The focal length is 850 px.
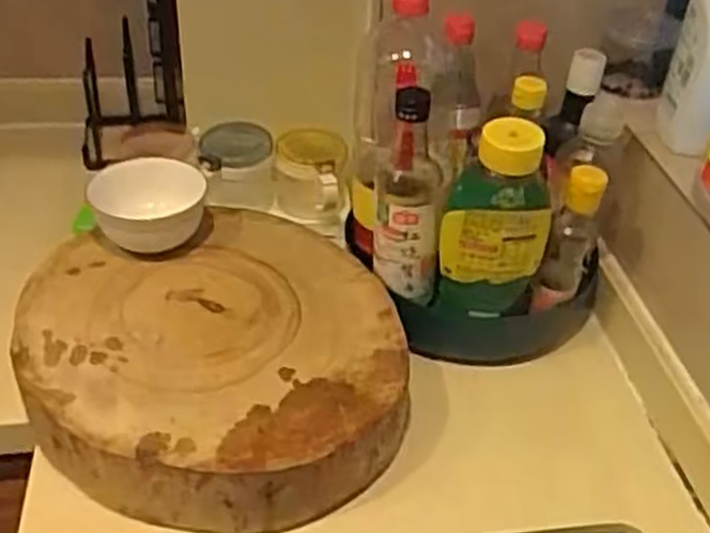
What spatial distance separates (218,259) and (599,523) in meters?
0.425

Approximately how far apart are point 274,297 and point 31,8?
1.809ft

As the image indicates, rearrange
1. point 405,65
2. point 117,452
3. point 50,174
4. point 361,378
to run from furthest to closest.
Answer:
point 50,174
point 405,65
point 361,378
point 117,452

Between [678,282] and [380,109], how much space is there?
0.348 meters

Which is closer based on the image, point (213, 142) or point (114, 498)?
point (114, 498)

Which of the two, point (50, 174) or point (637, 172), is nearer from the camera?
point (637, 172)

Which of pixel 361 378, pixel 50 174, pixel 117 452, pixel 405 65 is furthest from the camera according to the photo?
pixel 50 174

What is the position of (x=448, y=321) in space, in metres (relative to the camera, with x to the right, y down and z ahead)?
(0.094, 0.055, 0.846)

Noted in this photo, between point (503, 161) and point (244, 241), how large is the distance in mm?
292

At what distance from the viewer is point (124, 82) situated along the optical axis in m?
1.131

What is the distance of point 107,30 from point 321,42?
0.347 m

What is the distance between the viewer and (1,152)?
1.127 metres

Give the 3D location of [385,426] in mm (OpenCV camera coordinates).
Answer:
(26, 132, 704)

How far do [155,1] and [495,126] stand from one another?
53.0cm

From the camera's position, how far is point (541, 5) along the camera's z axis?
0.979 meters

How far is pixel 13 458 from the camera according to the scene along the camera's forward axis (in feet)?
2.623

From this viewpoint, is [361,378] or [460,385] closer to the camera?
[361,378]

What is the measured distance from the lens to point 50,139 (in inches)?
43.74

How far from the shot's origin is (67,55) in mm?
1103

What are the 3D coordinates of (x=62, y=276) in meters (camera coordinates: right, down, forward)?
(-0.268, 0.010, 0.799)

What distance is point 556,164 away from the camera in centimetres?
85.5

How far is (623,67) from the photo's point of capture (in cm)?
92.7

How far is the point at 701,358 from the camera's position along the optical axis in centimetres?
83.8
